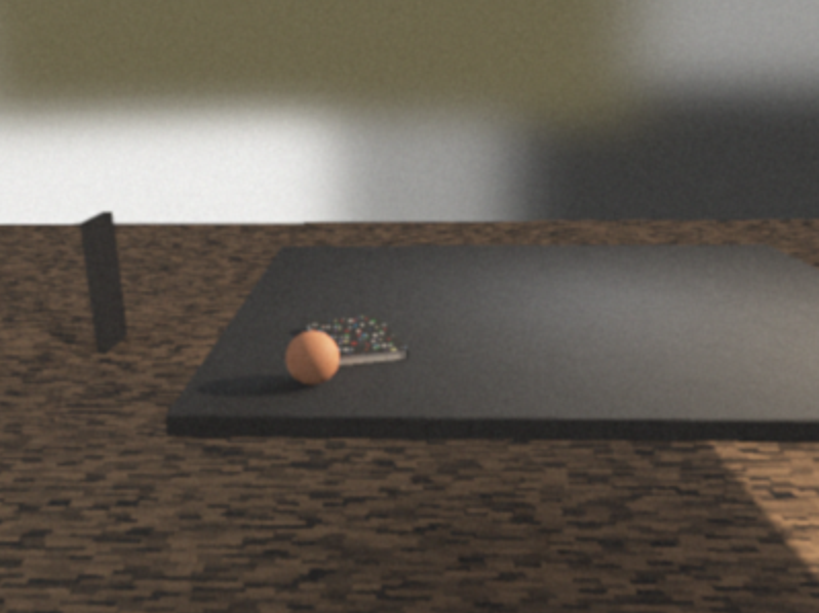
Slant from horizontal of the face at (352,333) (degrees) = 0
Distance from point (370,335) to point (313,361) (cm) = 20.0
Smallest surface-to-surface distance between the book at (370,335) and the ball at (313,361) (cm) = 2.9
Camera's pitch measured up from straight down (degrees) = 74
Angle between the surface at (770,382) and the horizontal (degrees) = 0
